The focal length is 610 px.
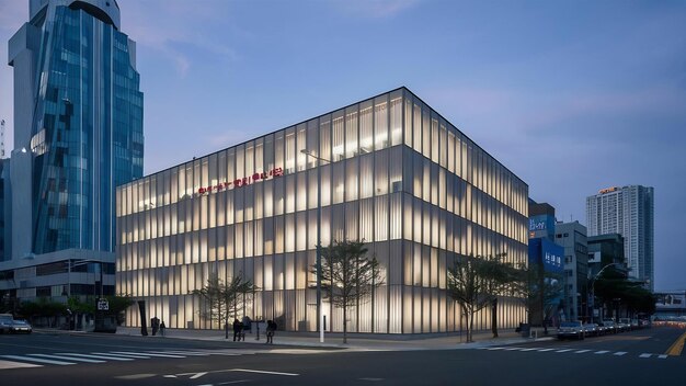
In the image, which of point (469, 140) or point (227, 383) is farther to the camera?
point (469, 140)

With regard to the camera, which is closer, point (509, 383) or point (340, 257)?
point (509, 383)

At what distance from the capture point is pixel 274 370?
20578mm

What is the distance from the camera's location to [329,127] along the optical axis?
53.6m

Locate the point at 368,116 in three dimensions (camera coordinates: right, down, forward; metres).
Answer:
(2.12, -6.28, 50.47)

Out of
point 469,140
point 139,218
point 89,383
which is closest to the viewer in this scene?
point 89,383

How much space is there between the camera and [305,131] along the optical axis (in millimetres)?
56094

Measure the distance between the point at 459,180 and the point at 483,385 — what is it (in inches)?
1697

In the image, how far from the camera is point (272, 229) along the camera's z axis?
57719 mm

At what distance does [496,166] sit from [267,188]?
27639 mm

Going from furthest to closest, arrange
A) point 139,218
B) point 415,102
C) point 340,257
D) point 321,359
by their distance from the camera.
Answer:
point 139,218 > point 415,102 > point 340,257 > point 321,359

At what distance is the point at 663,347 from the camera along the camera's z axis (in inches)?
1537

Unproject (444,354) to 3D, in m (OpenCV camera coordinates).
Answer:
(5.01, 7.99, 30.27)

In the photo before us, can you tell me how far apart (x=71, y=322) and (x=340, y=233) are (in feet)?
124

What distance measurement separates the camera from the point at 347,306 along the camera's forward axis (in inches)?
1825

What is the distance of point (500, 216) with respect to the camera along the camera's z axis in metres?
70.9

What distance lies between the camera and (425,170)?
51156 millimetres

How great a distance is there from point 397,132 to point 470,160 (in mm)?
16657

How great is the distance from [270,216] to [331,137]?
10598mm

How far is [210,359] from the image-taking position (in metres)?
25.9

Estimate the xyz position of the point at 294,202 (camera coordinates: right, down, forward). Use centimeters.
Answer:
(-444, 85, 5575)

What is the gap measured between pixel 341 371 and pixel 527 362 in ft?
29.0
